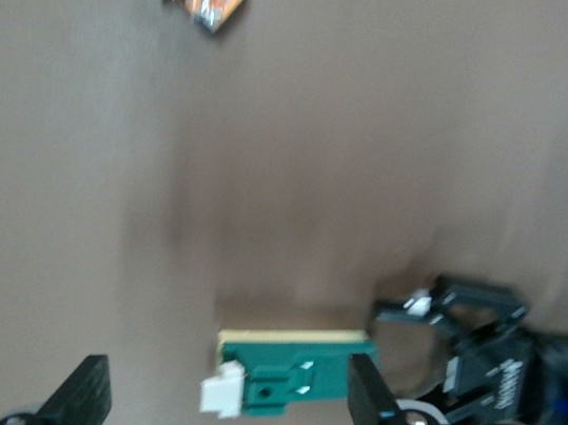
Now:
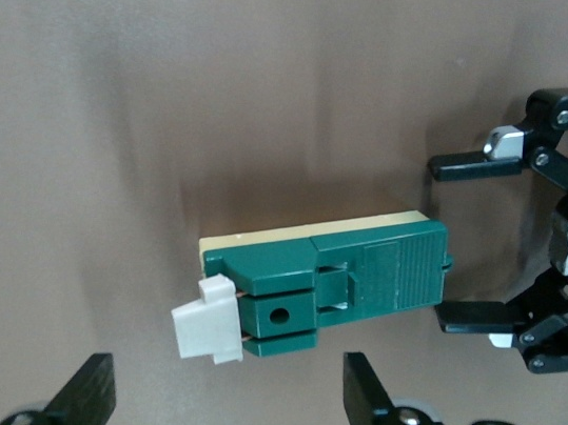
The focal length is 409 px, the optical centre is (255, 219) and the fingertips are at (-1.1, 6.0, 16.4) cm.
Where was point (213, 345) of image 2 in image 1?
[222, 406]
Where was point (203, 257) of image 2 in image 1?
[223, 345]
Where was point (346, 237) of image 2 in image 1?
[314, 345]
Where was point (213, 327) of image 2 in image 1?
[225, 395]
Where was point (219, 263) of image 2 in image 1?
[233, 352]
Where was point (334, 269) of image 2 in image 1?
[304, 365]
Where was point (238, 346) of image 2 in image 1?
[238, 409]
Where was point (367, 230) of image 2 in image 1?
[327, 343]
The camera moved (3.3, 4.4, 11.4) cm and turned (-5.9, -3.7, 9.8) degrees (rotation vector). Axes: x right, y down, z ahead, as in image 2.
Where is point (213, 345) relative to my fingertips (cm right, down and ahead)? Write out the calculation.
Match in image 1: (222, 406)
Lens distortion: small
With the camera's turn undone = (222, 406) rotated by (5.9, 3.7, -9.8) degrees = (277, 358)
Disparity in x = 277 − 213 = 64 px
Pixels from centre = 277 − 255 = 22 px
Depth = (focal length × move right − pixels from centre × move ahead) ÷ disparity = (409 × 3.3 − 22 × 11.4) ÷ 64 = (1349.7 − 250.8) ÷ 64 = 1098.9 ÷ 64 = 17.2 cm
Right of the camera = (x − centre x) × depth ÷ focal length = (213 − 255) × 17.2 ÷ 409 = -1.8 cm
Down from the camera = (y − centre y) × depth ÷ focal length = (345 − 219) × 17.2 ÷ 409 = 5.3 cm
From the fingertips = (right, down, depth) − fingertips = (-1.8, 5.3, 17.2) − (-1.1, 6.0, 16.4) = (-0.7, -0.7, 0.8) cm
Between the fingers? maybe
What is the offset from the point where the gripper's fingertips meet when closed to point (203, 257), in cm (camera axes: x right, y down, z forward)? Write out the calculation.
Match in image 1: (223, 345)
Lens distortion: small
With the camera's turn undone = (223, 345) rotated by (5.9, 3.7, -9.8) degrees = (268, 301)
Disparity in x = 268 − 203 = 65 px
Pixels from centre = 268 − 255 = 13 px
Depth = (focal length × move right − pixels from centre × move ahead) ÷ disparity = (409 × 3.3 − 13 × 11.4) ÷ 65 = (1349.7 − 148.2) ÷ 65 = 1201.5 ÷ 65 = 18.5 cm
Right of the camera = (x − centre x) × depth ÷ focal length = (203 − 255) × 18.5 ÷ 409 = -2.4 cm
Down from the camera = (y − centre y) × depth ÷ focal length = (257 − 219) × 18.5 ÷ 409 = 1.7 cm
From the fingertips = (right, down, depth) − fingertips = (-2.4, 1.7, 18.5) − (-1.1, 6.0, 16.4) = (-1.3, -4.3, 2.1) cm
Between the fingers? no
